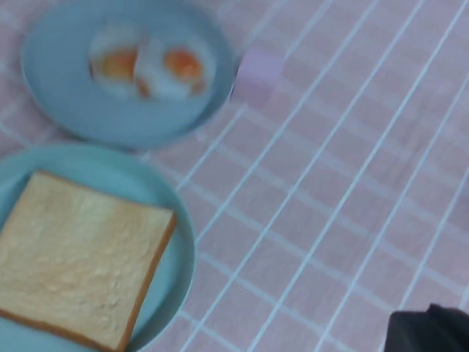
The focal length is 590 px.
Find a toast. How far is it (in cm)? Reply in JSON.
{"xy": [62, 277], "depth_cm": 41.0}
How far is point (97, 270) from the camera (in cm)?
41.8
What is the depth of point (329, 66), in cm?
58.9
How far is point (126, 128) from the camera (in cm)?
51.7
